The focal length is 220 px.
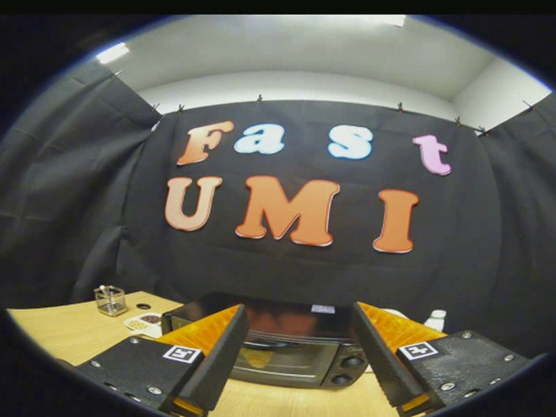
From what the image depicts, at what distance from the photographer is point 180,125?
127.4 cm

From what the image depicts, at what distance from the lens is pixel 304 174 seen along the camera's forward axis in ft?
3.25

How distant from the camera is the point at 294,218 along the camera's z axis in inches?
37.13

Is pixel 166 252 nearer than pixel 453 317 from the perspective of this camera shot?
No

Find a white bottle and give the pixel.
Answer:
[436,318]

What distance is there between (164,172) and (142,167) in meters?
0.20

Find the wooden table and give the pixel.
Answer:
(63, 330)

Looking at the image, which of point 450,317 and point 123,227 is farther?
point 123,227

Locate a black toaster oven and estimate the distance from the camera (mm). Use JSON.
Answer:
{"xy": [293, 347], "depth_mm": 265}

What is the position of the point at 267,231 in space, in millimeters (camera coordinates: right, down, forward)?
(-45, 113, 954)

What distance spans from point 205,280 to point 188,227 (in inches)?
12.10

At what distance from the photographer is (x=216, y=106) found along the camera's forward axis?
4.116ft

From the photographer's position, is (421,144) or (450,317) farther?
(421,144)

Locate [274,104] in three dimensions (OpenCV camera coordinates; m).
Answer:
(-0.034, -0.702, 1.165)

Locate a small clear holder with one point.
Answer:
(110, 300)

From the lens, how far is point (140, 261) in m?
1.07

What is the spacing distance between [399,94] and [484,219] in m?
1.65

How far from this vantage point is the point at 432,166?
894 millimetres

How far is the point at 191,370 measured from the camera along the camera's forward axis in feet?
0.19

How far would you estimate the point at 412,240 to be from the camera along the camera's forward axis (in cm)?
82.0

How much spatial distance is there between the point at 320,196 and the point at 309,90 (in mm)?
1473
